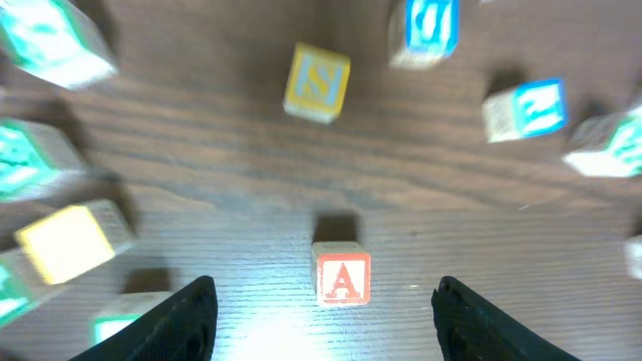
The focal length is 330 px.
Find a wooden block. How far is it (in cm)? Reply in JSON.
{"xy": [424, 19], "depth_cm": 18.0}
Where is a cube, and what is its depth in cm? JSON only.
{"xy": [76, 239], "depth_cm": 15.7}
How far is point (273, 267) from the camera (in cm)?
20.3
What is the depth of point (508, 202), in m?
0.228
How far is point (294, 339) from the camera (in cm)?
20.8
